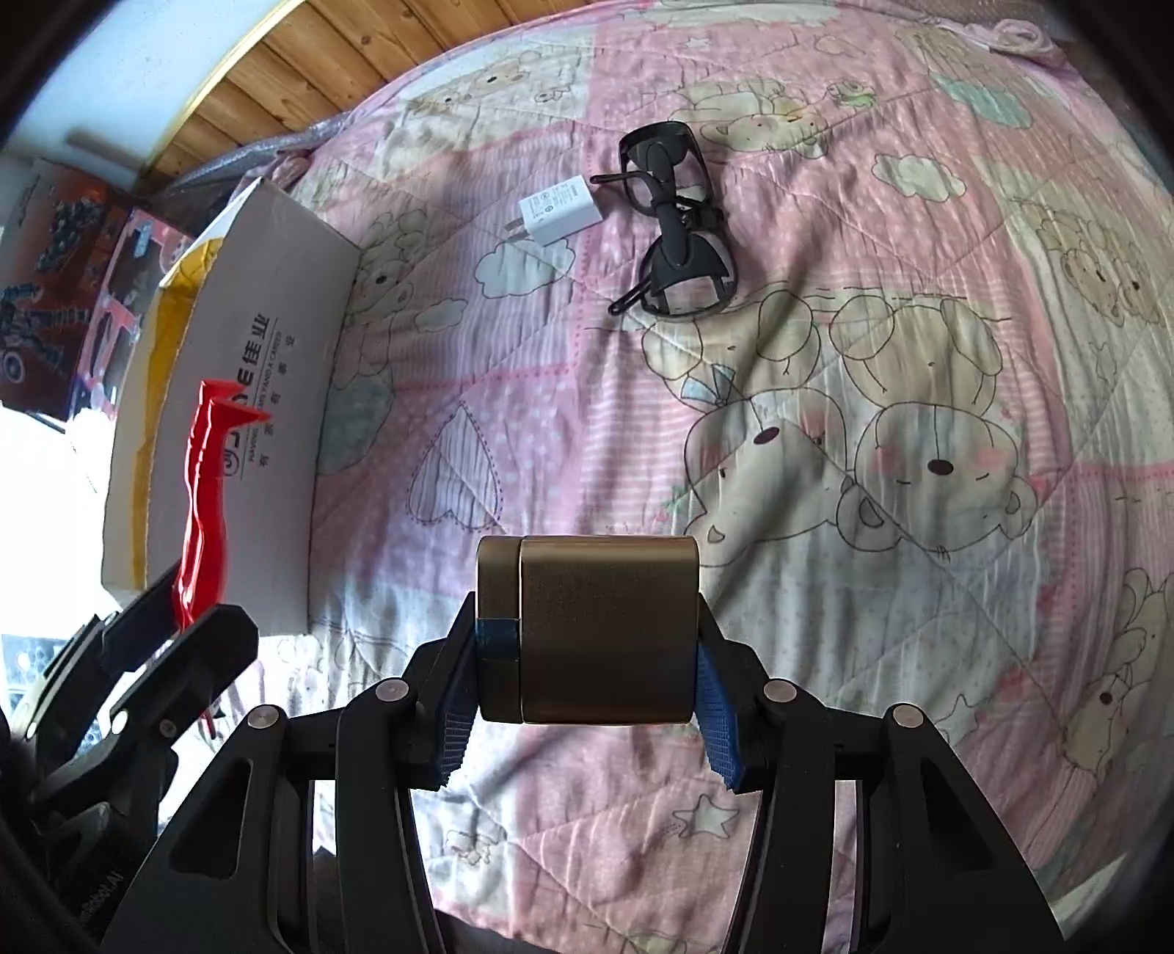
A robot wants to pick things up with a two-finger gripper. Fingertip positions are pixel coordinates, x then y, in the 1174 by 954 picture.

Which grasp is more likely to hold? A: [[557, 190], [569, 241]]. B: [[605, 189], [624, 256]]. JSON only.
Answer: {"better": "A", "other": "slips"}

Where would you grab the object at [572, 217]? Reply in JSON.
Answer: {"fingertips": [[515, 215], [613, 211]]}

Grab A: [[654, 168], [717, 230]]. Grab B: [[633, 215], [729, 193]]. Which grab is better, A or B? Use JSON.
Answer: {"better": "B", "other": "too_narrow"}

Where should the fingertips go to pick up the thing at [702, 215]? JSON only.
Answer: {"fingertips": [[619, 224], [743, 189]]}

